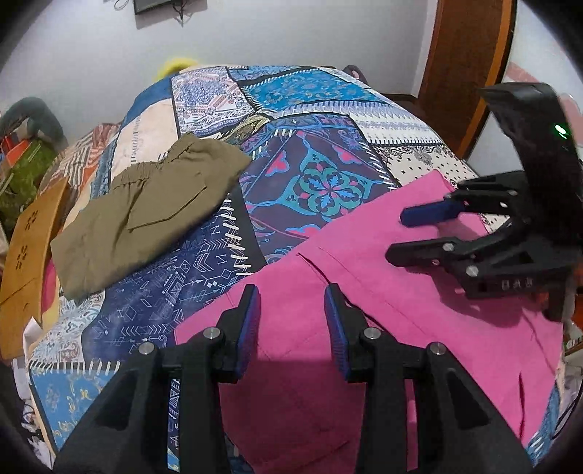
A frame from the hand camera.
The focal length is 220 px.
At what distance from the camera does the patchwork blue-and-white bedspread at pixel 313,175 appear?
Answer: 0.243 m.
How much distance separates the camera from the point at 122,310?
Answer: 0.158 m.
Which is nearer in depth, the point at 352,411 or the point at 264,130?
Answer: The point at 352,411.
I need to know if the point at 177,206 is closer than 0.5 m to the camera.
Answer: Yes.
Can you tell if the point at 355,222 is more than 0.092 m away from the camera?
Answer: Yes.
